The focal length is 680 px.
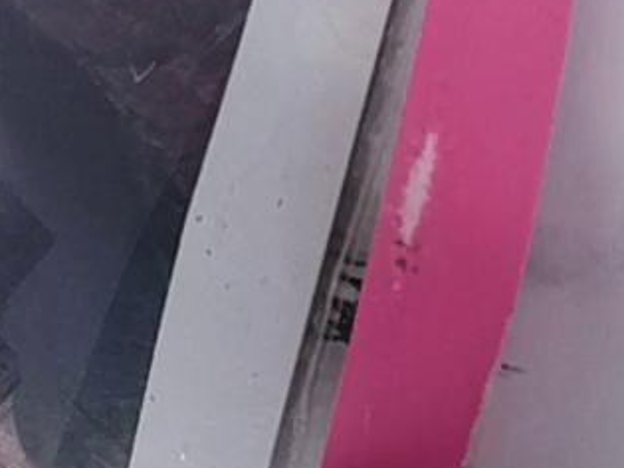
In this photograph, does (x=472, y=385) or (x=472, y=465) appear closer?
(x=472, y=385)

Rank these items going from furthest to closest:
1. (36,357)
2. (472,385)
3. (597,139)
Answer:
(36,357) → (597,139) → (472,385)

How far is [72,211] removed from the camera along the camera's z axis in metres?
0.128

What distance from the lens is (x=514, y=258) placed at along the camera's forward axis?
0.277 feet

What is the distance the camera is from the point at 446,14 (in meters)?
0.087

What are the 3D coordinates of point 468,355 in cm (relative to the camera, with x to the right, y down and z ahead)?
(2.0, 1.6, 8.4)

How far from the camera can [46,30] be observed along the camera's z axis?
134 millimetres

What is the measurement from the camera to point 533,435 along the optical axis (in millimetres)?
104

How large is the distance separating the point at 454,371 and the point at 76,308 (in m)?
0.075

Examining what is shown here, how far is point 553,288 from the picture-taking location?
10.6 centimetres

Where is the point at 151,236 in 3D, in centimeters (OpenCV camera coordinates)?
(-2.9, 0.1, 12.2)

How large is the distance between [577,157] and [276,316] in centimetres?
5.7

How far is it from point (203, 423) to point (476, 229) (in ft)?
0.203

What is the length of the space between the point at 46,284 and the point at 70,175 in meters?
0.022

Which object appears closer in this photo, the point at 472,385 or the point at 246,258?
the point at 472,385

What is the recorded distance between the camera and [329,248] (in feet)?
0.375

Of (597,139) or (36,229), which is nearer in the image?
(597,139)

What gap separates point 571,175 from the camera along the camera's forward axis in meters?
0.106

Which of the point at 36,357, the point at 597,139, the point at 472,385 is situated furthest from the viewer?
the point at 36,357

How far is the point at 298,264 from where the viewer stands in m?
0.115

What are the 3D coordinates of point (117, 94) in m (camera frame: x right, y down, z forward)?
(-0.038, -0.027, 0.128)

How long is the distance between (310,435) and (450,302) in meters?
0.042
